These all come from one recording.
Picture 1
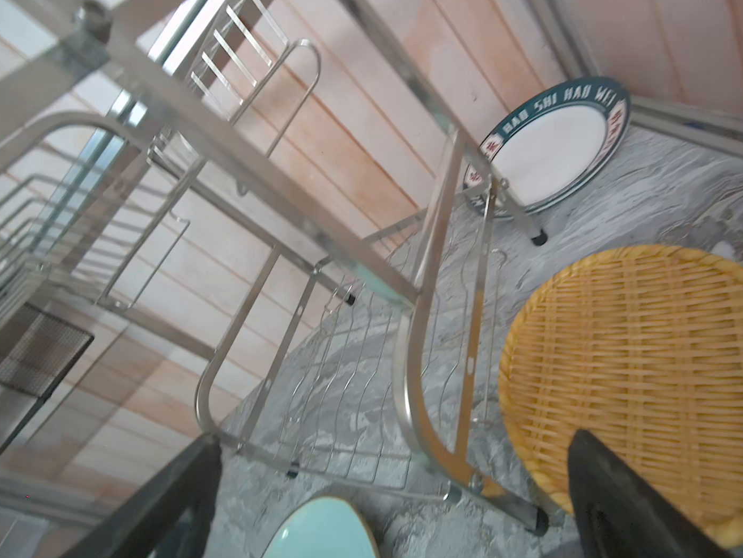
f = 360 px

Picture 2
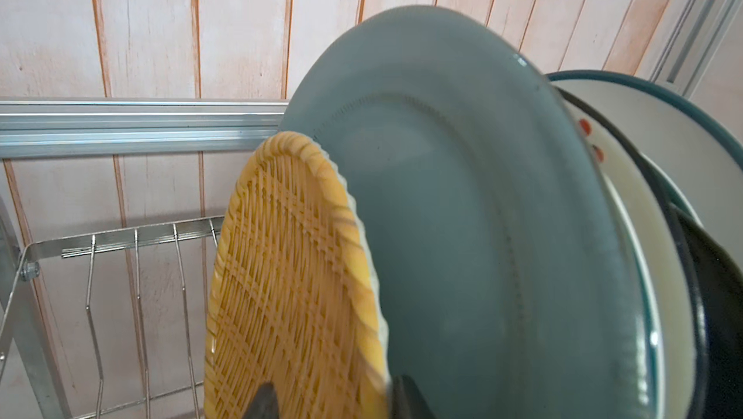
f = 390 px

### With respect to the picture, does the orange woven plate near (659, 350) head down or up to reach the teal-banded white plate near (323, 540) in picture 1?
down

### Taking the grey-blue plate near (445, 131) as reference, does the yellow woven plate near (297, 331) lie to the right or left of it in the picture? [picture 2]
left

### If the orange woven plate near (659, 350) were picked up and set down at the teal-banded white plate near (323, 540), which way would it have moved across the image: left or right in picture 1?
left

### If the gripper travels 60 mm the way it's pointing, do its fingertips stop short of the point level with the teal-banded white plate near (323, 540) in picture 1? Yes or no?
yes

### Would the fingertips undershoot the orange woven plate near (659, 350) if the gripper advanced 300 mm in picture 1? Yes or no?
no

